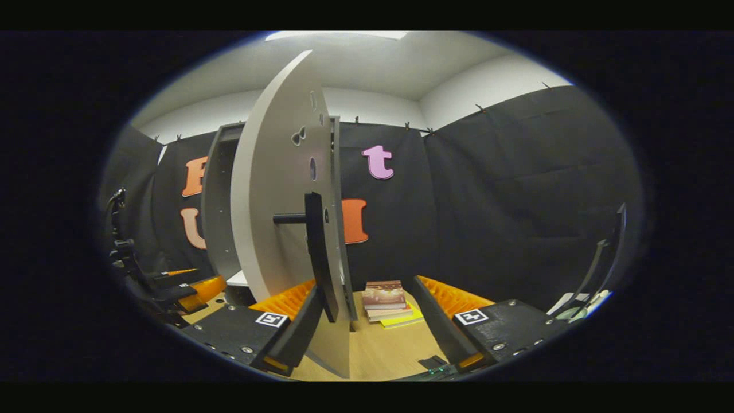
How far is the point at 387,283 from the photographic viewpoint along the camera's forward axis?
301 millimetres

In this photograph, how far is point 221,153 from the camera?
158 millimetres

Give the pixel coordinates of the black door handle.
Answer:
(318, 252)

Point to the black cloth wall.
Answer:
(516, 201)

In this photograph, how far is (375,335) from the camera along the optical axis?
0.621ft

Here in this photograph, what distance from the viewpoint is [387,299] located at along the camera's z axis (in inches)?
9.35

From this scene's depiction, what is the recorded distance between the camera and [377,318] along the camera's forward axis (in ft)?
0.695

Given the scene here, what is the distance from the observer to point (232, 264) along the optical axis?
18.1 centimetres

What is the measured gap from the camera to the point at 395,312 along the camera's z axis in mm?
211

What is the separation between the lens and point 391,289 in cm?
27.0
